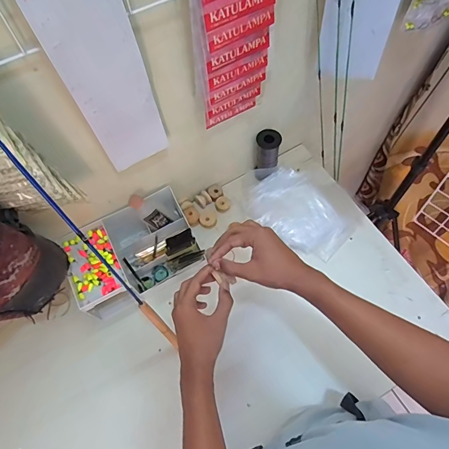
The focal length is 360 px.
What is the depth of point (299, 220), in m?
0.718
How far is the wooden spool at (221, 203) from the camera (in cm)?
76.2
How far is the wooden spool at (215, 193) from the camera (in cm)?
77.2
